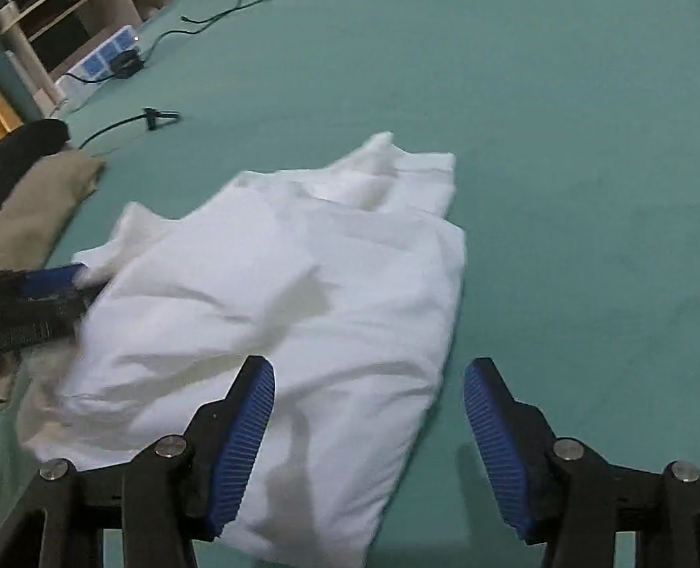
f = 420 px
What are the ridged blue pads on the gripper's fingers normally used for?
Gripping objects without slipping
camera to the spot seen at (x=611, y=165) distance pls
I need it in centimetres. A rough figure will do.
about 24 cm
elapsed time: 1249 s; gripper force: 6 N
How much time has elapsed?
1249 s
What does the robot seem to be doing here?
Folding or arranging white cloth
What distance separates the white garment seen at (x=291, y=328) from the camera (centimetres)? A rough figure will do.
about 17 cm
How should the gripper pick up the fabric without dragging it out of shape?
Pinch an edge and lift gently
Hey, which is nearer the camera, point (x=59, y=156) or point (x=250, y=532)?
point (x=250, y=532)
